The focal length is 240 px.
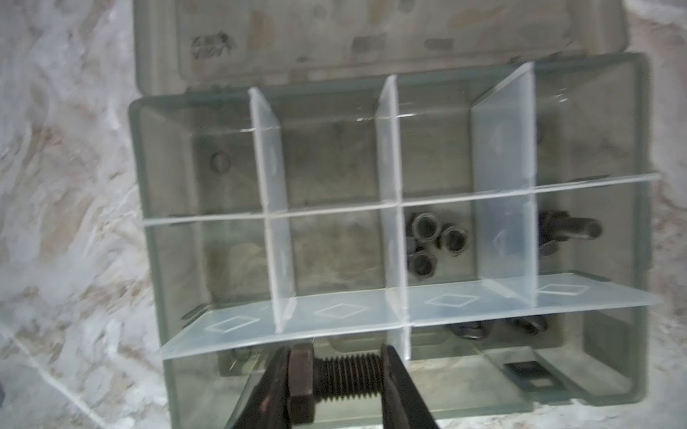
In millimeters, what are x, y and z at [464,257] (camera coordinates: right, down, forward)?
(100, 24, 191)

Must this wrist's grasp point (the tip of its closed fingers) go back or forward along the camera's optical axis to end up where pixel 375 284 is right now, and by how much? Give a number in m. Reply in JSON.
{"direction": "forward", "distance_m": 0.100}

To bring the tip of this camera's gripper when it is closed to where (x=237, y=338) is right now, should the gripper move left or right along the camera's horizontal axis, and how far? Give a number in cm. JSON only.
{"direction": "left", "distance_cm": 6.1}

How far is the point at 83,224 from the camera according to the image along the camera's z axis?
0.624 feet

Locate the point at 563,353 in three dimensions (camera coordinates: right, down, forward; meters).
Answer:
(0.184, 0.097, 0.197)

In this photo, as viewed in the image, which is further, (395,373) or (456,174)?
(456,174)

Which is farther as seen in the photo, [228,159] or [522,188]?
[228,159]

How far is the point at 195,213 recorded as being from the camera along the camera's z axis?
7.48 inches

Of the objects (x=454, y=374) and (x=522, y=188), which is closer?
(x=522, y=188)

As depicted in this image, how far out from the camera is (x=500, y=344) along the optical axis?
0.20 metres

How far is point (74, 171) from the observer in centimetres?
18.7

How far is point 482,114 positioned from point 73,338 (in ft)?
1.19

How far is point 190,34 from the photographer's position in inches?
7.05

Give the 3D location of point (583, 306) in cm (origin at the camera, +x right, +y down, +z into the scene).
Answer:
(14.0, 4.3, 13.8)

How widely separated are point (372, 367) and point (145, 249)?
198 millimetres

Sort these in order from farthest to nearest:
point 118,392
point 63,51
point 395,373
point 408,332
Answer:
point 118,392 > point 63,51 > point 408,332 > point 395,373

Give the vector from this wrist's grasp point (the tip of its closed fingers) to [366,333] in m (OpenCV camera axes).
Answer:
(0.023, 0.032, 0.104)

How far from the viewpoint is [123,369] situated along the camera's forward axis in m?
0.20

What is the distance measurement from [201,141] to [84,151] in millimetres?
91

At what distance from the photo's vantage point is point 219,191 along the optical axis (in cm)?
18.9

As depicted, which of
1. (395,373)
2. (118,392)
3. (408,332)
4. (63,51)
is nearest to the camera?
(395,373)

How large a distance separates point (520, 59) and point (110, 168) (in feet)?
1.06

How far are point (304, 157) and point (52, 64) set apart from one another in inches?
7.82

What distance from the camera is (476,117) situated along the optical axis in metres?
0.18

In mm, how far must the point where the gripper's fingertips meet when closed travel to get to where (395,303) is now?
71

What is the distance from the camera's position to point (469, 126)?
0.600ft

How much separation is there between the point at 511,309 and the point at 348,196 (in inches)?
4.89
